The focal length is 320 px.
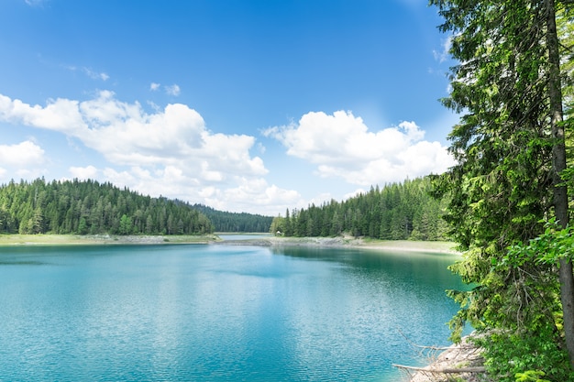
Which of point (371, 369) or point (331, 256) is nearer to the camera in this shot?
point (371, 369)

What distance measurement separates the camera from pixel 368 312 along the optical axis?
24.5m

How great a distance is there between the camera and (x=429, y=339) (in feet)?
61.5

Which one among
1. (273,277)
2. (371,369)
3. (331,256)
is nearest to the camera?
(371,369)

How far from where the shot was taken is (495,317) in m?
8.80

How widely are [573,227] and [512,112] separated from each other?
4.60m

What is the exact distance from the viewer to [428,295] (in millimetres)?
30359

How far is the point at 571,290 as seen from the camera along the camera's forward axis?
23.8 ft

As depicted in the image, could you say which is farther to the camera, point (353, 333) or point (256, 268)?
point (256, 268)

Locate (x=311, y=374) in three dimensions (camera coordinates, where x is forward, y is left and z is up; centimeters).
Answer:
(1424, -108, -812)

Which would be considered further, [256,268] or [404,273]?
[256,268]

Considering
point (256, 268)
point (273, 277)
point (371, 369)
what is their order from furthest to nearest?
1. point (256, 268)
2. point (273, 277)
3. point (371, 369)

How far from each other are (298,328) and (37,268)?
1748 inches

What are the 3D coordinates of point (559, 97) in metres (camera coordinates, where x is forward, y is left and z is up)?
(7.33, -6.22, 2.13)

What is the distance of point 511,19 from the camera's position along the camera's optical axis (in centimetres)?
782

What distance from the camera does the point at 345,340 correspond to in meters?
18.5

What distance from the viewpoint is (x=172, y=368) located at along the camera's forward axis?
14867mm

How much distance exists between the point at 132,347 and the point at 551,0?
2161 cm

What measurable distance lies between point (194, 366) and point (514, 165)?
15.1m

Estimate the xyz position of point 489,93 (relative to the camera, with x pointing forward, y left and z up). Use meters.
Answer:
(9.02, -5.67, 2.73)

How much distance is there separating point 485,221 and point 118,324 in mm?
22196

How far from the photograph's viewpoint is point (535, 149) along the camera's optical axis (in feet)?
24.7

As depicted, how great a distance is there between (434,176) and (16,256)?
81421 millimetres
